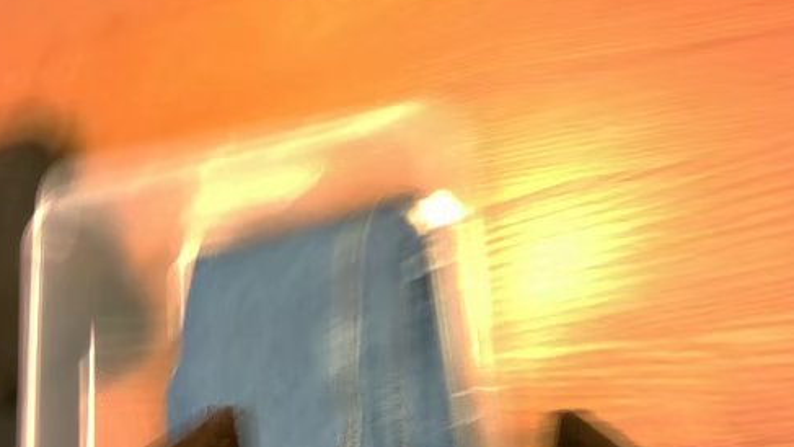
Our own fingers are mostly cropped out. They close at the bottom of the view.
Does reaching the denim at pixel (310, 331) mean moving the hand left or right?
left
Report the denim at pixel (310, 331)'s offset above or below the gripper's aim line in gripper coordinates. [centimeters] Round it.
down: 14 cm
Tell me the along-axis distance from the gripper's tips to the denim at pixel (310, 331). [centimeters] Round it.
23 cm
